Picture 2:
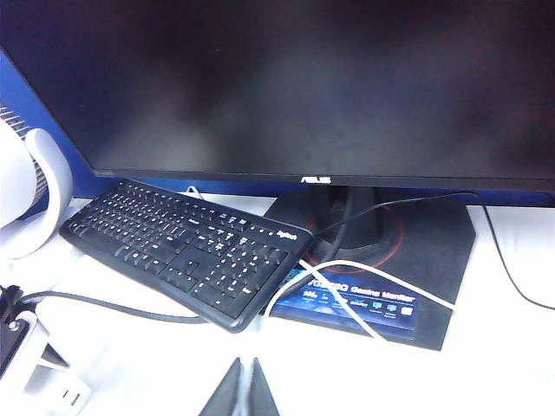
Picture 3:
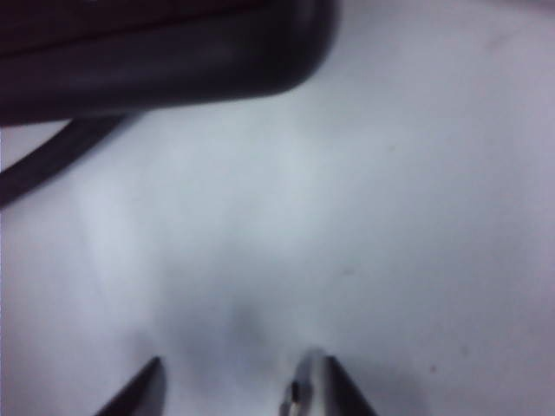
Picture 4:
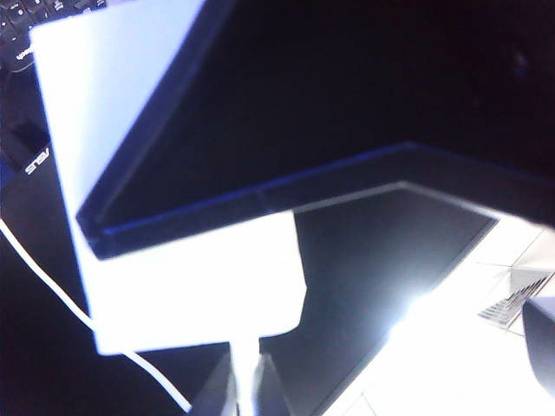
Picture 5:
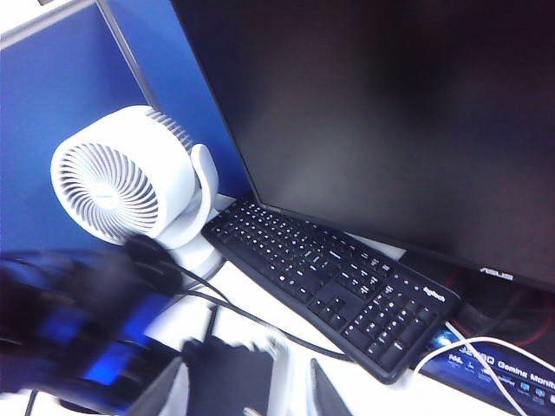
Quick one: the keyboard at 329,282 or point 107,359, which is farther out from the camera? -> The keyboard at 329,282
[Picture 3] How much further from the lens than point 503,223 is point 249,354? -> 2.0 centimetres
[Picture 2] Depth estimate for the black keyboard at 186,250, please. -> 51.5 centimetres
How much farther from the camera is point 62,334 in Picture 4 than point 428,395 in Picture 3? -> 26.3 centimetres
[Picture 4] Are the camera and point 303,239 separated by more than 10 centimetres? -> Yes
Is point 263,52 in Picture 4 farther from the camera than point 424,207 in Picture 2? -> No
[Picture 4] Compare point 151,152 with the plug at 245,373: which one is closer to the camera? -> Point 151,152
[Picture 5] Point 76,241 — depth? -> 71.0 centimetres
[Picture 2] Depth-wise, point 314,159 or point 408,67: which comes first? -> Point 408,67
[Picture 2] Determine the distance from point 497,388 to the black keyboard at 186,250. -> 36.8 centimetres
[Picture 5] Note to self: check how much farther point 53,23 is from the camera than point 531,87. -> 34.8 centimetres
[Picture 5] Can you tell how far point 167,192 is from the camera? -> 60.3 centimetres
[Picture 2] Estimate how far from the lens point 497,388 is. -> 32.6 centimetres
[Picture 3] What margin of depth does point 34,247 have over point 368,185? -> 2.9 centimetres
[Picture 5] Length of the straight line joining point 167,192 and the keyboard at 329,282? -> 27.9 centimetres
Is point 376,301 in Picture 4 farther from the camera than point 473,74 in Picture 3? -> Yes
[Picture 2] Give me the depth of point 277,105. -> 32.5 centimetres
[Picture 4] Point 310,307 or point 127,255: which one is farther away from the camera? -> Point 310,307
